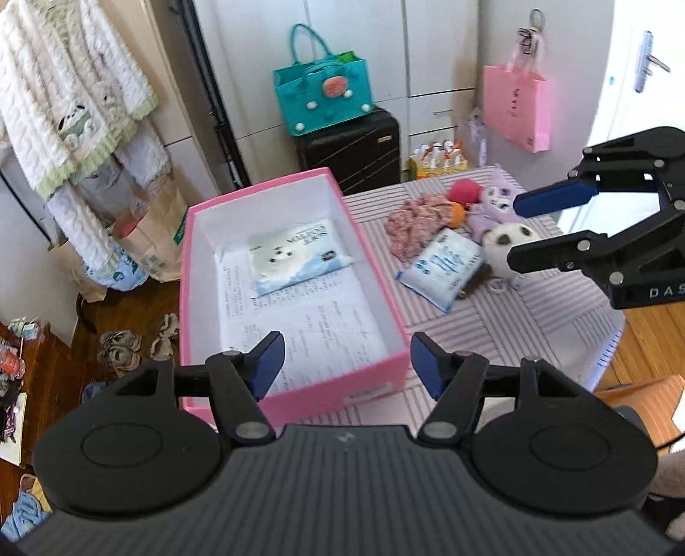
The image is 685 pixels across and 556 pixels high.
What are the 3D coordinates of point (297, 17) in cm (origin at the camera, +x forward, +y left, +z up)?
(81.8, 15.6, 81.7)

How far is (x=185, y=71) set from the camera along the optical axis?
98.7 cm

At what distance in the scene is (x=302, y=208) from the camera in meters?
0.464

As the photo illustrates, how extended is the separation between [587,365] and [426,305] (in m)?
0.247

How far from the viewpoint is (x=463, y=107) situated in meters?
1.269

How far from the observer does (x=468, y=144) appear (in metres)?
1.319

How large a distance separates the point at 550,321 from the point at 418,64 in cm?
111.7

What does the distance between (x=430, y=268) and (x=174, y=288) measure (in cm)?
126.7

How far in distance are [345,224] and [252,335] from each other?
0.185m

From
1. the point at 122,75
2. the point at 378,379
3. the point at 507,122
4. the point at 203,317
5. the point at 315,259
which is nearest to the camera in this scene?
the point at 378,379

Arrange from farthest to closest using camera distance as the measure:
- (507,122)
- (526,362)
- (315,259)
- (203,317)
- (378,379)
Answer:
(507,122) → (315,259) → (203,317) → (378,379) → (526,362)

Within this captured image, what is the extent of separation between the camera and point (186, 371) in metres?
0.092

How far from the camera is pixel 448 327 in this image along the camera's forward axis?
37.9 centimetres

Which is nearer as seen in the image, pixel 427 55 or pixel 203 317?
pixel 203 317

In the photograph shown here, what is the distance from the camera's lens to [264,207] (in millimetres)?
445

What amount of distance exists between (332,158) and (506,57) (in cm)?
81.1

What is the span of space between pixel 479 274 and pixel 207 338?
0.358 metres

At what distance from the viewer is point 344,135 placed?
0.984m

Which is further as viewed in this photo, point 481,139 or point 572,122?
point 481,139

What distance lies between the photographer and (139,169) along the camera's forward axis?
3.328 ft

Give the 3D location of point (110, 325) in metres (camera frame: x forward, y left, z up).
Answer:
(1.210, 1.122, -0.295)

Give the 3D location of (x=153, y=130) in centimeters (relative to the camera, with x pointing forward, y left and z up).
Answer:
(100.8, 75.0, 52.1)

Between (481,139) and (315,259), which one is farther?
(481,139)
